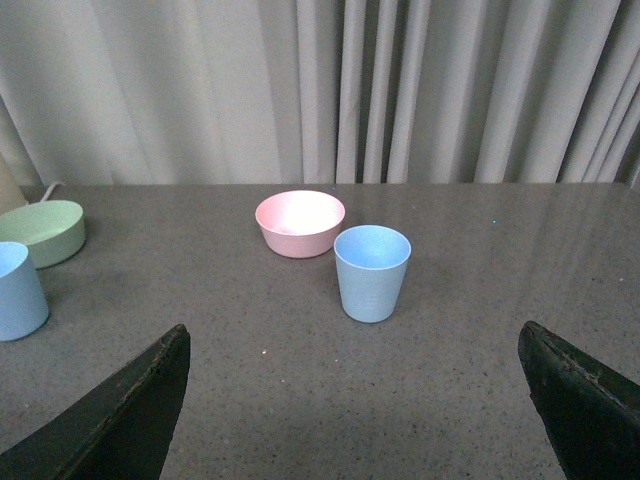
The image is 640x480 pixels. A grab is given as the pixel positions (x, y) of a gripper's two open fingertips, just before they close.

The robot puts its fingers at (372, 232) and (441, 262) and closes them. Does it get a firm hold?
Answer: No

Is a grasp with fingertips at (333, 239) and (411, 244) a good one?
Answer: No

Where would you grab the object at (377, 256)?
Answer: [[327, 265], [414, 272]]

